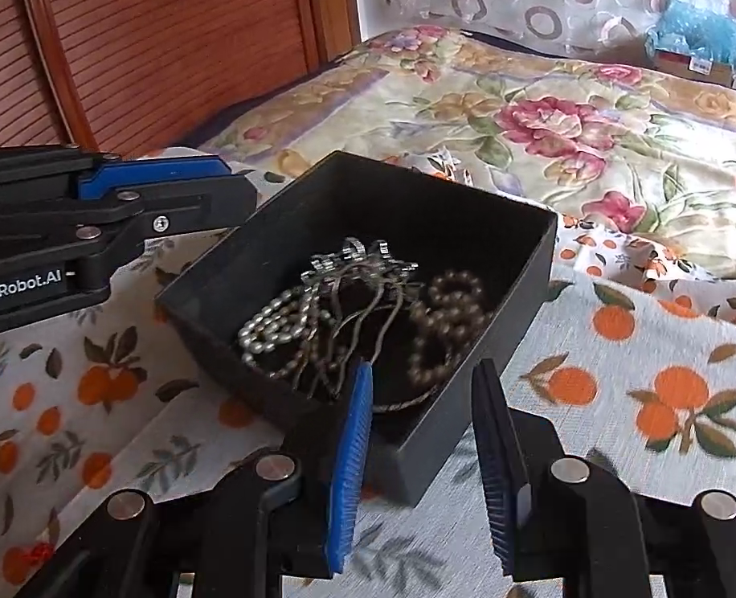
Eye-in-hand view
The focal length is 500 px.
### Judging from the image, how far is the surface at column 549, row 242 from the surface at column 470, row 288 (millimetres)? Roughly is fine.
58

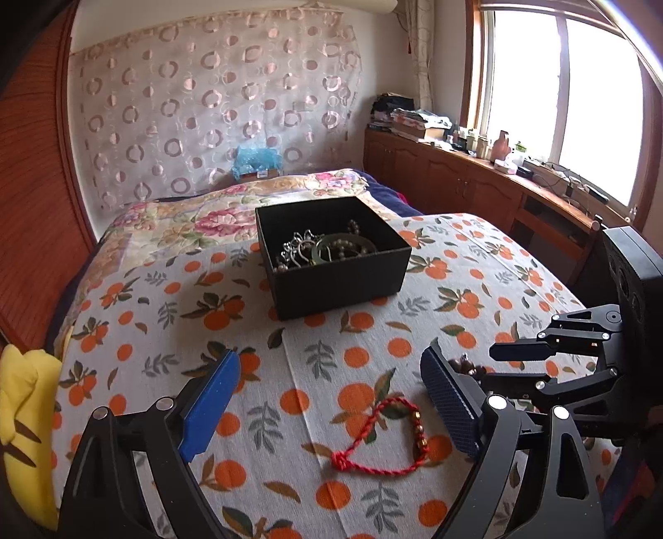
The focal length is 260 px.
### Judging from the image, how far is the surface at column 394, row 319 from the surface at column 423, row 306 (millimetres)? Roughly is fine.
39

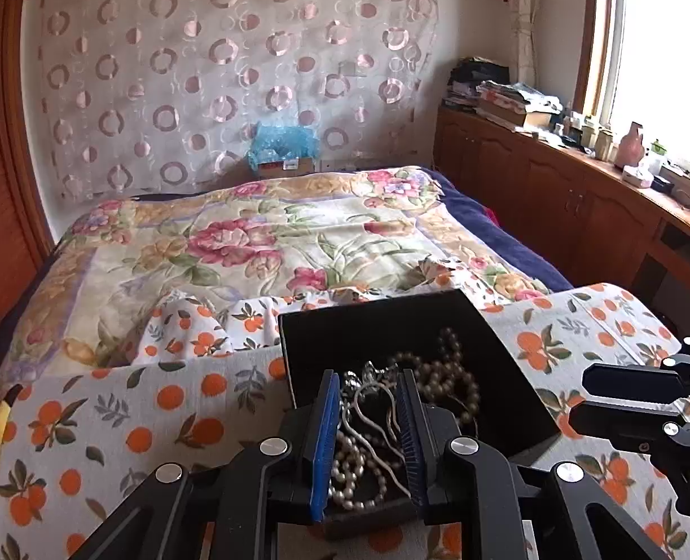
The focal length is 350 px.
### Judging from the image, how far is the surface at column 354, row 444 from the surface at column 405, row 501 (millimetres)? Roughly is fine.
73

